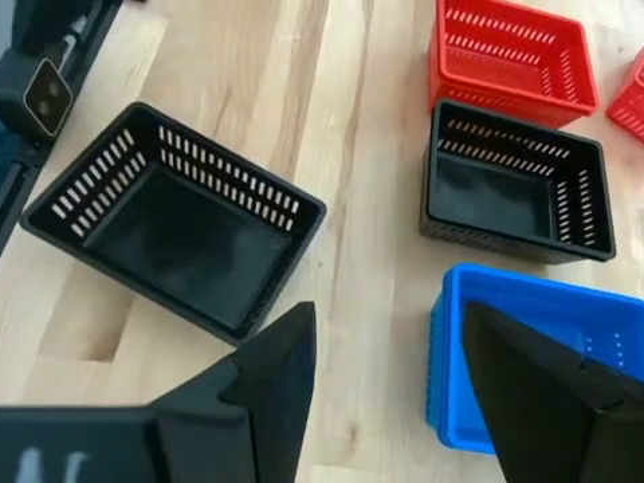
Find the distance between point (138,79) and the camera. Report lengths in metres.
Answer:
0.38 metres from the camera.
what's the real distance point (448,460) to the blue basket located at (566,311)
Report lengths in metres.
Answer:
Looks like 0.14 metres.
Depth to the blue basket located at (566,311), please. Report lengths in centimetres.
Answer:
Roughly 32 centimetres.
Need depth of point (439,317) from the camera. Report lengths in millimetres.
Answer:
The depth is 296 millimetres.
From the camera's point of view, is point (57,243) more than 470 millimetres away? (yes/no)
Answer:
no
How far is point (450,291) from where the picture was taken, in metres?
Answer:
0.28 metres, roughly.
